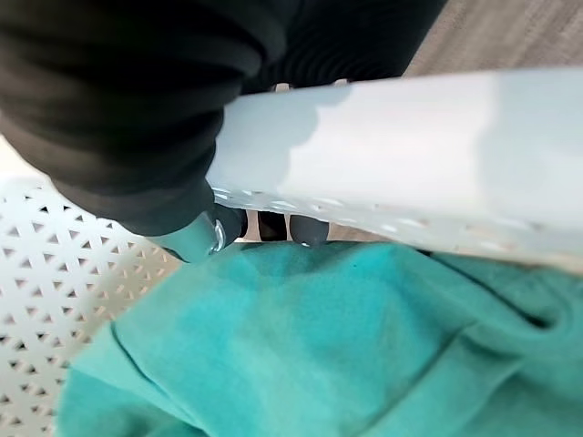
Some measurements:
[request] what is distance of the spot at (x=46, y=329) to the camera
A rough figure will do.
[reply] 16 cm from the camera.
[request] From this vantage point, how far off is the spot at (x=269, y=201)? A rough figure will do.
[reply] Estimated at 8 cm.
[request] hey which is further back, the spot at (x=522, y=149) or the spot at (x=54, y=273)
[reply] The spot at (x=54, y=273), I'd say.
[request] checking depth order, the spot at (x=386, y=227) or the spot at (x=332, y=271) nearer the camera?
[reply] The spot at (x=386, y=227), by the look of it.
